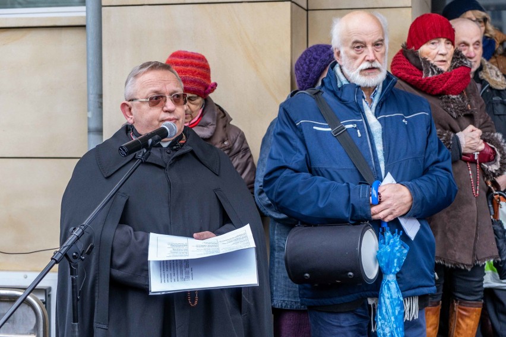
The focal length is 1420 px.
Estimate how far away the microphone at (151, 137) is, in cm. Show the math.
Opposite edges: (118, 150), (176, 126)
Real span across the line of sight ≈ 24.9 cm
Span in pixels = √((176 − 118)² + (150 − 126)²) = 63 px
Distance = focal length × real span / span in pixels = 1420 × 24.9 / 63 = 561.2 cm
